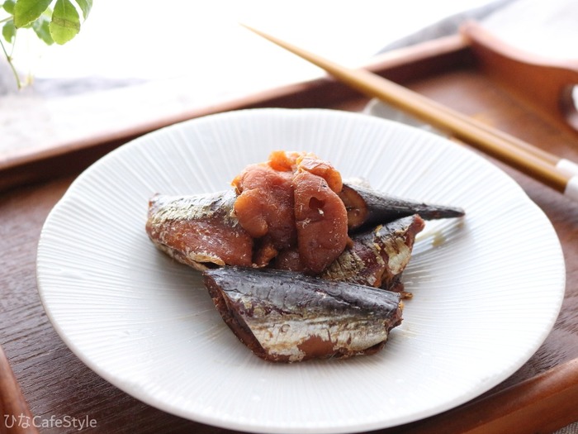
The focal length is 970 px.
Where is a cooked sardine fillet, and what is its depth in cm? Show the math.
Location: (301, 313)
Endpoints: (212, 298), (397, 325)
Span in the image = √((397 − 212)² + (325 − 298)²) = 187 px
Real span ≈ 6.5 cm
Depth = focal length × real span / span in the image = 970 × 6.5 / 187 = 33.7 cm
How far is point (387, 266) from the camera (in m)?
0.37
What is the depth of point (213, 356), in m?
0.34
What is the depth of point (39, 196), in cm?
43.6
